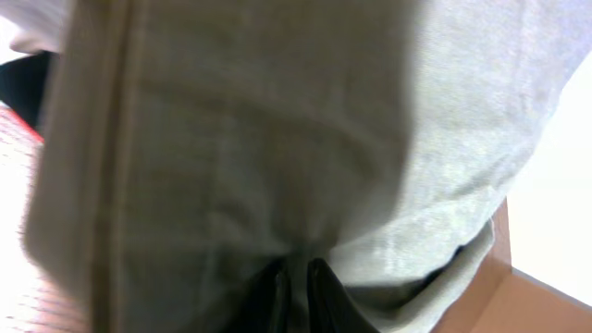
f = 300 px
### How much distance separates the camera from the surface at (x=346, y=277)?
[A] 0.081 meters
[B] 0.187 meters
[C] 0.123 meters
C

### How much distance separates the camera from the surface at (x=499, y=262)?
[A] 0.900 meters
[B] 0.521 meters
A

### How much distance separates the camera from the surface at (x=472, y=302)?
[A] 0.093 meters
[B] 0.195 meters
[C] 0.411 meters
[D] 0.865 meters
D

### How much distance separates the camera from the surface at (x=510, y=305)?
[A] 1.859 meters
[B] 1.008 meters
B

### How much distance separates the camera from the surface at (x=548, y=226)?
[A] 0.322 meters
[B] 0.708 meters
B

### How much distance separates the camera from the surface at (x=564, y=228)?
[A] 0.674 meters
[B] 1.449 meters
A

